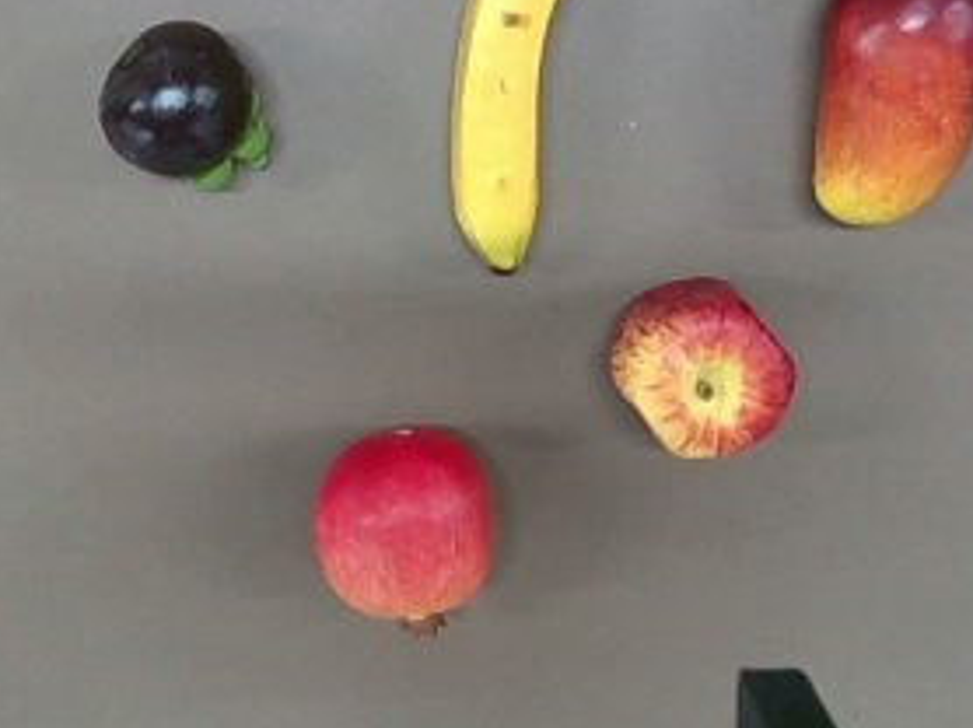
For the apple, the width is 0.072m.
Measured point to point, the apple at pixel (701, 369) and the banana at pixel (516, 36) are 0.147m apart.
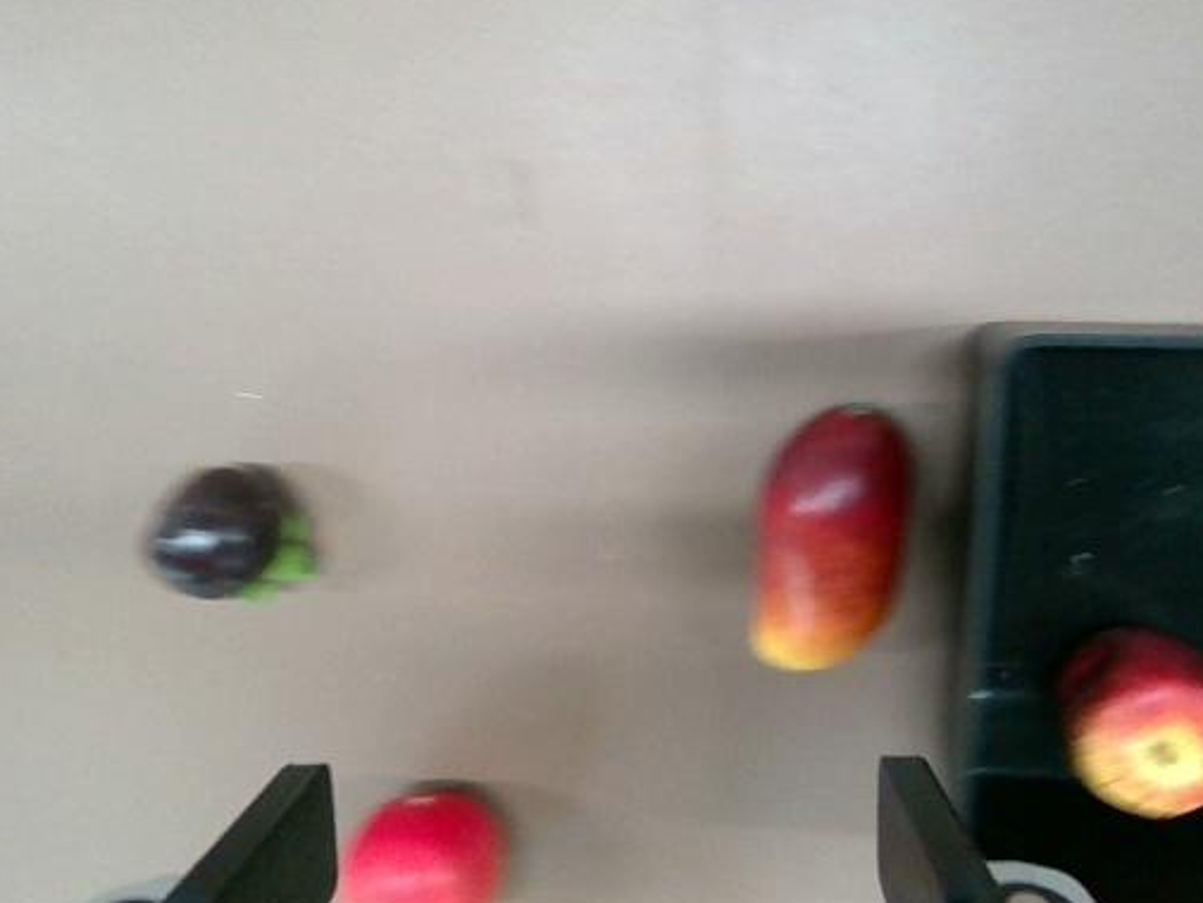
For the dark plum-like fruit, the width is 0.074m.
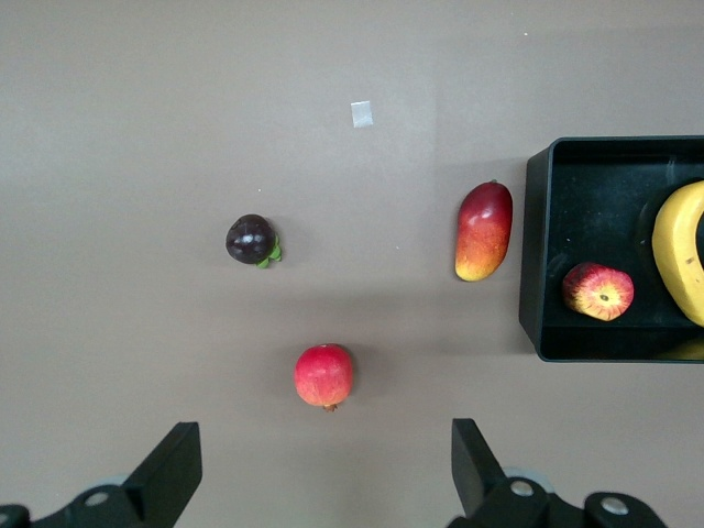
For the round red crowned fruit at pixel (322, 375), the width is 0.075m.
